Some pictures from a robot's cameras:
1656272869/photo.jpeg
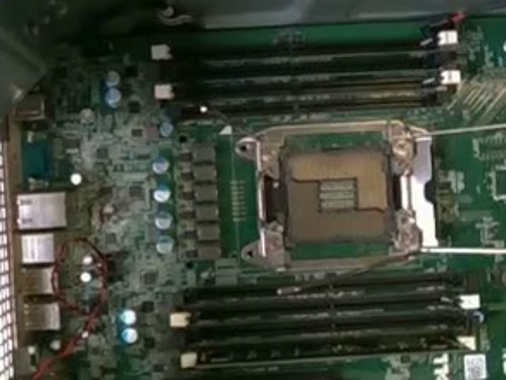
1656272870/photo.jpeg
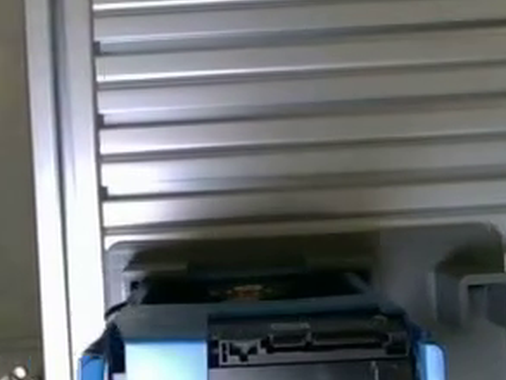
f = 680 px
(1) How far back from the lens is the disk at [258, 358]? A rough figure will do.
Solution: about 22 cm
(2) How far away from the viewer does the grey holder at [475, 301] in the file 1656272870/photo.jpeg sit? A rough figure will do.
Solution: about 37 cm
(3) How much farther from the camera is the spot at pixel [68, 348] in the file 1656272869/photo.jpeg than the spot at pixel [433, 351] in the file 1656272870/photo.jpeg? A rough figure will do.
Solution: 14 cm
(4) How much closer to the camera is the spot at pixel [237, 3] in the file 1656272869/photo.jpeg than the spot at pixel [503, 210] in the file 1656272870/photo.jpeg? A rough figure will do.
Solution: 6 cm
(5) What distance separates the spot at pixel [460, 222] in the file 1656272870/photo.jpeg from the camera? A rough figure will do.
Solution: about 38 cm
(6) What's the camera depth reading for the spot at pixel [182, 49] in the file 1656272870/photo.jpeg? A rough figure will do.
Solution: about 37 cm
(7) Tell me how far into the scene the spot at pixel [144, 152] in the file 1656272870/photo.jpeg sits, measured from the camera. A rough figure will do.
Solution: about 37 cm
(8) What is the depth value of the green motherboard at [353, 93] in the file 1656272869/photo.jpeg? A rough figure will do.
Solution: about 36 cm
